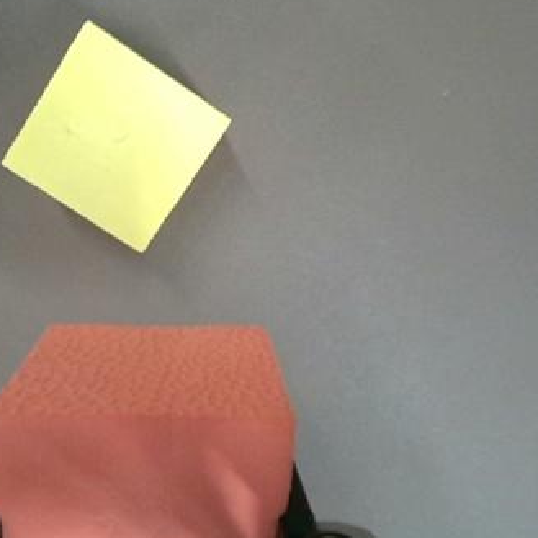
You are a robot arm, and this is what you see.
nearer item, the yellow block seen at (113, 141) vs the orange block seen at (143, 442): The orange block.
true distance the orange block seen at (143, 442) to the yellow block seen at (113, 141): 14 cm.
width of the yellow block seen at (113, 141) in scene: 6 cm.
